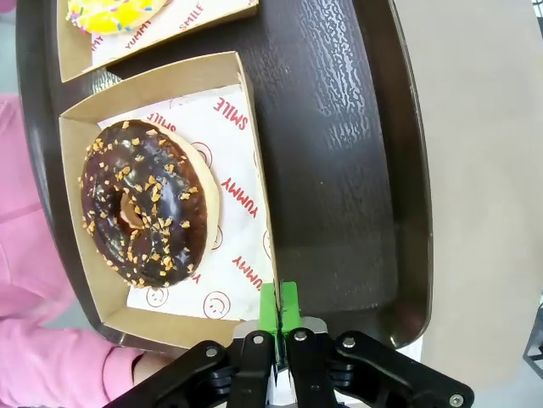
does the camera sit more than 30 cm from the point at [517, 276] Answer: yes
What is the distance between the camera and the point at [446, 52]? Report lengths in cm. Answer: approx. 30.9 cm
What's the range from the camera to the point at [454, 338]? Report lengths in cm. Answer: approx. 41.2 cm
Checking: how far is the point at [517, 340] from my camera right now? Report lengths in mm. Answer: approx. 396 mm
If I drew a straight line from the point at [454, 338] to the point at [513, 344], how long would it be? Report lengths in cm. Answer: approx. 15.3 cm
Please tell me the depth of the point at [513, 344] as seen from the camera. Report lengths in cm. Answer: approx. 39.9 cm
